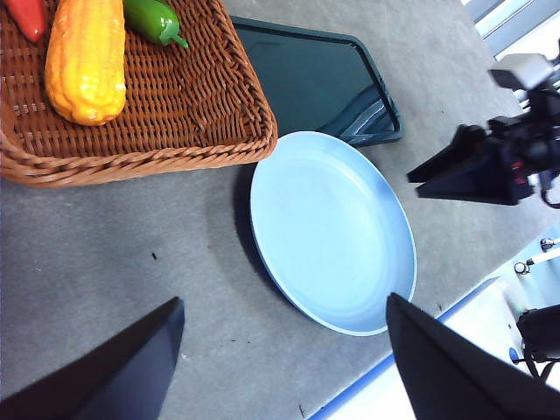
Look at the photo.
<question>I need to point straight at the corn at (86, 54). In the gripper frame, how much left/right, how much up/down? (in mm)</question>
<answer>Left 127 millimetres, then up 75 millimetres.</answer>
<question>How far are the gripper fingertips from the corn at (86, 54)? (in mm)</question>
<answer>222 millimetres.</answer>
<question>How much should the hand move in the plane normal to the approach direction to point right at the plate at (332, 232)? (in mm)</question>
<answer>Right 45 millimetres, then down 89 millimetres.</answer>
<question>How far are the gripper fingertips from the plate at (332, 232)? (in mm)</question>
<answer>279 millimetres.</answer>
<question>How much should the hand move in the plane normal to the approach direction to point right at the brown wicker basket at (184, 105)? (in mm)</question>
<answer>Left 89 millimetres, then up 36 millimetres.</answer>
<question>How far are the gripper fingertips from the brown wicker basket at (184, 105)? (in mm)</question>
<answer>266 millimetres.</answer>
